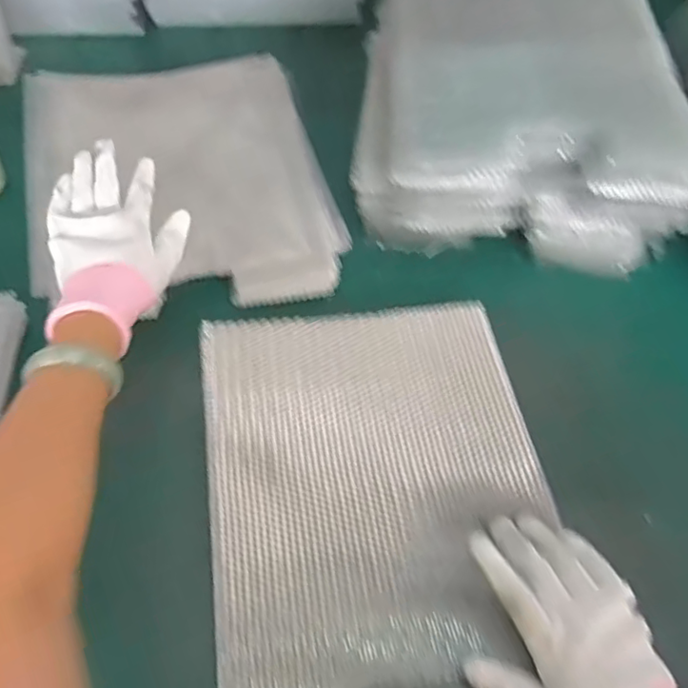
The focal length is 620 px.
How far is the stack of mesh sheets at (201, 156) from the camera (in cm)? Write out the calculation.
Edge pixels: (26, 219), (343, 219)
Physical span ≈ 33.2 cm
Span in the image = 343 - 26 = 317 px
Depth = focal length * physical span / span in the image = 620 * 33.2 / 317 = 64.9 cm
